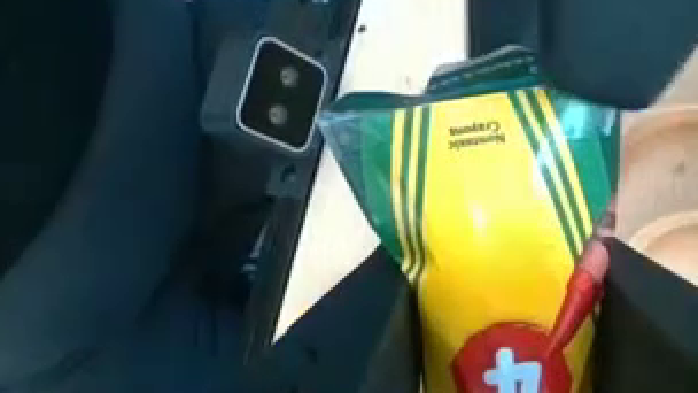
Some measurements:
estimated 3D distance, the spot at (428, 127) to the spot at (361, 382): 31 mm
estimated 3D distance, the spot at (694, 387) to the spot at (552, 207): 24 mm
estimated 3D distance, the spot at (646, 228) to the spot at (671, 118): 41 mm
camera depth of the spot at (671, 118): 252 mm
distance camera to the spot at (646, 228): 249 mm
